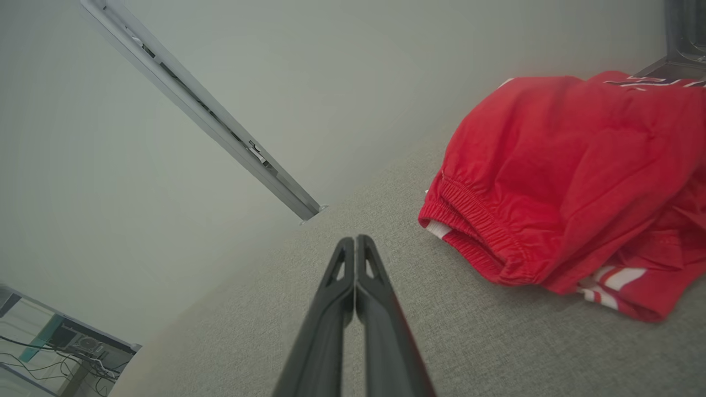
How far into the scene is the gathered elastic waistband at (474, 221), counting from the camera?
(A) 14.9 inches (B) 28.4 inches (C) 7.8 inches (D) 4.1 inches
Answer:
C
From this vantage point, how far off is the spot at pixel (118, 338)?
(A) 92.9 inches (B) 42.6 inches
Answer:
B
Of the spot at pixel (285, 168) and the spot at pixel (393, 53), which has the smaller depth?
(A) the spot at pixel (285, 168) (B) the spot at pixel (393, 53)
Answer:
B
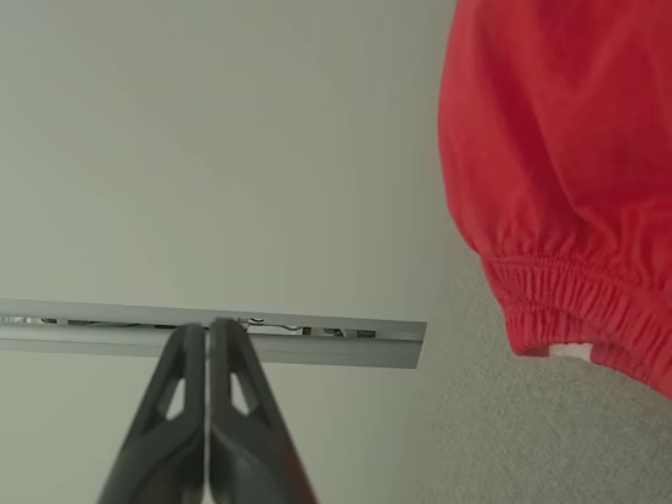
How far into the scene is the spot at pixel (220, 143), counting from the camera?
(A) 68.2 inches (B) 27.3 inches (C) 43.2 inches (D) 107.7 inches
Answer:
B
From this vantage point, how far off is the spot at pixel (357, 494)?
(A) 23.3 inches (B) 57.3 inches (C) 36.6 inches
Answer:
C
